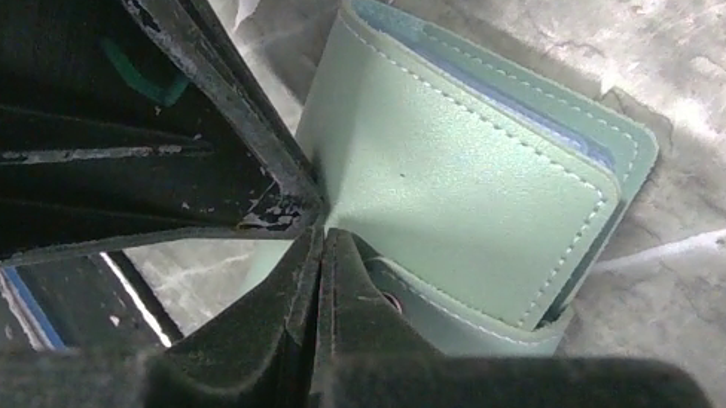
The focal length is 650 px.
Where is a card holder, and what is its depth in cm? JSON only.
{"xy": [484, 169], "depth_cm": 12.6}
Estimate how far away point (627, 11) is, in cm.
12.9
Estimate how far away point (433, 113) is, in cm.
13.0
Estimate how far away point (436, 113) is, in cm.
13.0
